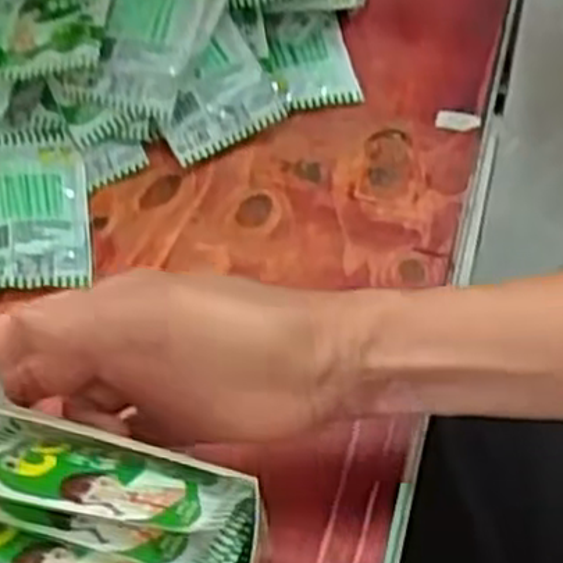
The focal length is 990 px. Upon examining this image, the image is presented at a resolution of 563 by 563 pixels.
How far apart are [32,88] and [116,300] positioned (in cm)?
26.2

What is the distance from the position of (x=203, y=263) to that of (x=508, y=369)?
20.5cm

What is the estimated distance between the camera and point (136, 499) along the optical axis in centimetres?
34.4

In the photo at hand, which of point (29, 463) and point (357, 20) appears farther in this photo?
point (357, 20)

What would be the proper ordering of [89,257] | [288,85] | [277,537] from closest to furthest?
[277,537], [89,257], [288,85]

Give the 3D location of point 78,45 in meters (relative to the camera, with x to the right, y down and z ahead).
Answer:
(-0.114, -0.133, 0.567)

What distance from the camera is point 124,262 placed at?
0.54 m

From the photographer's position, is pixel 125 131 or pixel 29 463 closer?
pixel 29 463

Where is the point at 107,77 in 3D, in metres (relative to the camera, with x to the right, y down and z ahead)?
(-0.100, -0.117, 0.576)

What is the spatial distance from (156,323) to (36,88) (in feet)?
0.90

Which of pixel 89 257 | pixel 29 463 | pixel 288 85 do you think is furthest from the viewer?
pixel 288 85

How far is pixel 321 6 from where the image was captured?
24.02 inches

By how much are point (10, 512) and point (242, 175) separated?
0.27 meters

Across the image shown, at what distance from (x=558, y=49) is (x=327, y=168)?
94.5cm

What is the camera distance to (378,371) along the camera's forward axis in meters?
0.38

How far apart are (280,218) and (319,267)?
0.119 ft

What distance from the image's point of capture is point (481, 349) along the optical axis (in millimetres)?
376

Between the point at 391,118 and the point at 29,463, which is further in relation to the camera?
the point at 391,118

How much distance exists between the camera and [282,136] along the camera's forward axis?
57.7 cm

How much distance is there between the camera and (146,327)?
0.37m

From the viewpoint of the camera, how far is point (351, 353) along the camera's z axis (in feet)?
1.24

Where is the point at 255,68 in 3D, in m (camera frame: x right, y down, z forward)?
(-0.015, -0.124, 0.581)

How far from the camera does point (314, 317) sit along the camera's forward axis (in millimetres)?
379
